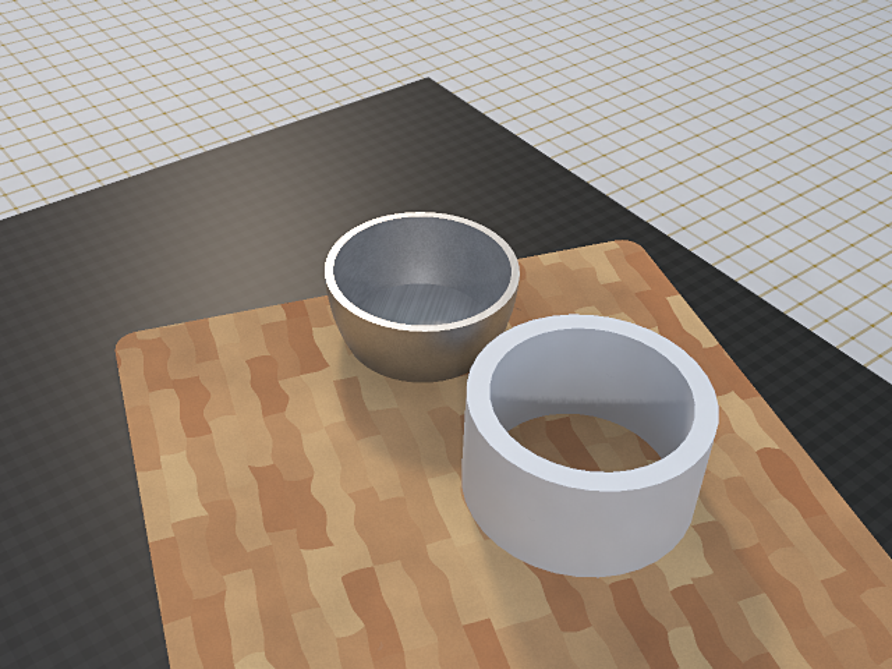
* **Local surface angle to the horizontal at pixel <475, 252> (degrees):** 82
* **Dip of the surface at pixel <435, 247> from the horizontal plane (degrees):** 80
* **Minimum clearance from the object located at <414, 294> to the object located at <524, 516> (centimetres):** 2.1
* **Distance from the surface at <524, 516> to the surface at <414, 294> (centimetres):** 16.0
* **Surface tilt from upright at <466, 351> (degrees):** 11
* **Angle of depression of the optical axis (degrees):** 41
